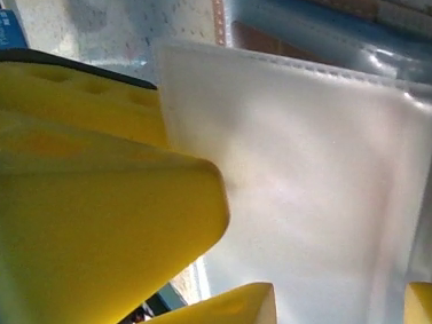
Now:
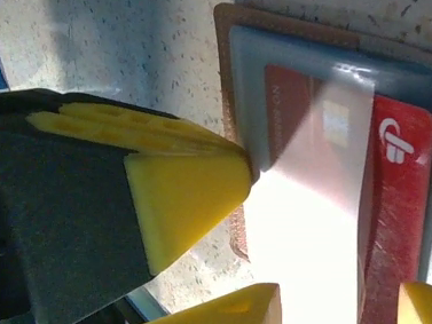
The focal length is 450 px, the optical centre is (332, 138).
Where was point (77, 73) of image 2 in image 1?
[88, 46]
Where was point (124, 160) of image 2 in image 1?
moved
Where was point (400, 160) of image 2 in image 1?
moved
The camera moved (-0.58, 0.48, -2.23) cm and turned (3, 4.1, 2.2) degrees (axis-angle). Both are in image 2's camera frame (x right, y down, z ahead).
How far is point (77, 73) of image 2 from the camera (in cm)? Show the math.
Same point in image 1: (88, 46)
Lens distortion: small
With the camera's turn undone = (88, 46) rotated by (-3, -4.1, -2.2) degrees = (44, 77)
Shift in x = 44 - 77 = -33 px
Pixels from centre = 44 - 332 = -288 px
Depth = (focal length * move right - pixels from centre * move ahead) / shift = (450 * (-0.58) - (-288) * (-2.23)) / (-33) = (-261 - 642.24) / (-33) = -903.24 / (-33) = 27.4 cm
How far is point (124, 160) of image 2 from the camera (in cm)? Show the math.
Same point in image 1: it moved, so can't triangulate
Depth by eye: about 11.5 cm
